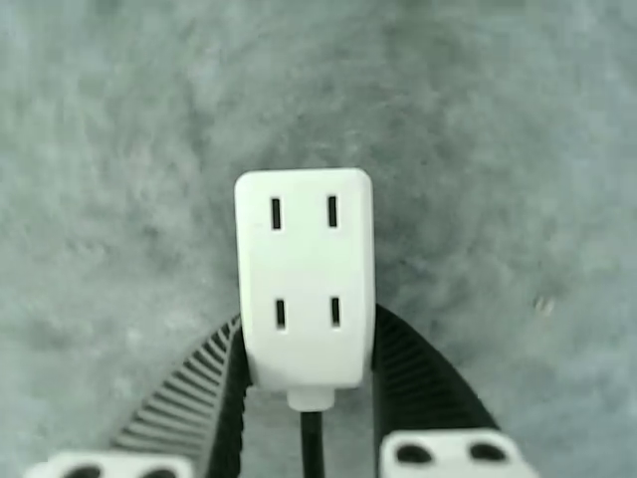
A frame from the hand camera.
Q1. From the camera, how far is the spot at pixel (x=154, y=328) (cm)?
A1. 11.9 centimetres

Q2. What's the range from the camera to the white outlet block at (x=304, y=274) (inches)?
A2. 4.0 inches

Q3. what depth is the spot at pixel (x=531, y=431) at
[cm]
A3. 13.1 centimetres

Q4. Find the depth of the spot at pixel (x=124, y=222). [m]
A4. 0.110 metres

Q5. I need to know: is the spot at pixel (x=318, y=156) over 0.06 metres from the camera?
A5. yes

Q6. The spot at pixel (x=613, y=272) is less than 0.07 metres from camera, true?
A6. no

